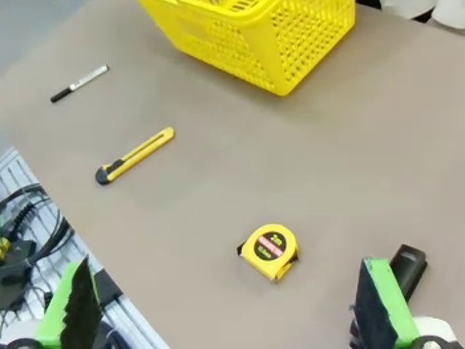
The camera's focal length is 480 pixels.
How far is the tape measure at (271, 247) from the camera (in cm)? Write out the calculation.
Actual span ≈ 5.7 cm
Endpoints: (256, 267), (287, 229)
Span in the image = √((287 - 256)² + (267 - 229)²) = 49 px
Depth = focal length · actual span / span in the image = 480 · 5.7 / 49 = 55.8 cm
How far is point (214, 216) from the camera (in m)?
0.621
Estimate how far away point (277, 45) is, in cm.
62.1
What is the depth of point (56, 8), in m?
3.434
